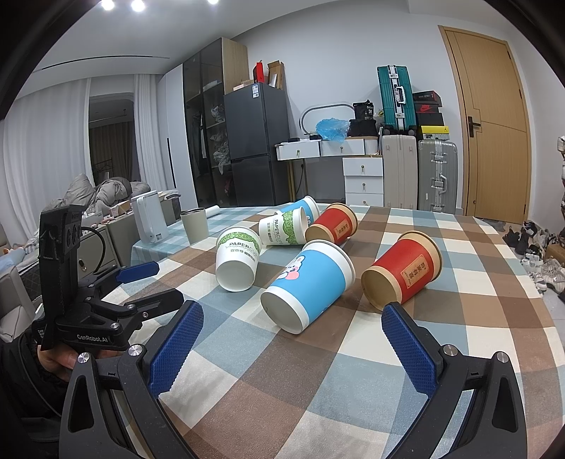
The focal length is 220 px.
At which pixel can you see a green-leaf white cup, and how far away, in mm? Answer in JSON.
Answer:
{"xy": [237, 260], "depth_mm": 277}

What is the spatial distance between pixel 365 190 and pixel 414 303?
1.946 meters

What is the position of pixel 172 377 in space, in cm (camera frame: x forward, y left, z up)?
(6.9, 5.0, -5.7)

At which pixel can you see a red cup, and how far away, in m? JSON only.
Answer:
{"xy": [403, 270], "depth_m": 0.205}

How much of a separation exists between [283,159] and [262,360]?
2.514 metres

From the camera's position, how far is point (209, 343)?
0.679 feet

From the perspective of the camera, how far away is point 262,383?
0.159 m

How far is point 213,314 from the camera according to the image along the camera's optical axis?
0.253 meters

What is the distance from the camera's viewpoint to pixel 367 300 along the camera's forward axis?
0.249 m

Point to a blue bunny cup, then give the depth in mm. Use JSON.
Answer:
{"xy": [307, 286], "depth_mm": 206}

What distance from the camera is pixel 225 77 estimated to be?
2163 mm

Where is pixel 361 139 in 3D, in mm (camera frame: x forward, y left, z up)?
(1867, -685, 1009)

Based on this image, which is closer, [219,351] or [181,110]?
[219,351]

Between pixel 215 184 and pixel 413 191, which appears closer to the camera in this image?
pixel 413 191

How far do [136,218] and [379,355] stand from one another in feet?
3.384

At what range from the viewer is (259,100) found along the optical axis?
2101 millimetres

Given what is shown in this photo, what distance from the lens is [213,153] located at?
2901 millimetres

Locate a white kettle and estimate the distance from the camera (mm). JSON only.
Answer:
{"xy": [150, 217], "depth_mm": 804}

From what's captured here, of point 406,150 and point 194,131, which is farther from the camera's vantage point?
point 194,131

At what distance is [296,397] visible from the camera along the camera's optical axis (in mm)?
143

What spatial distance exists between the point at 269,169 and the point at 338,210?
221.5 centimetres
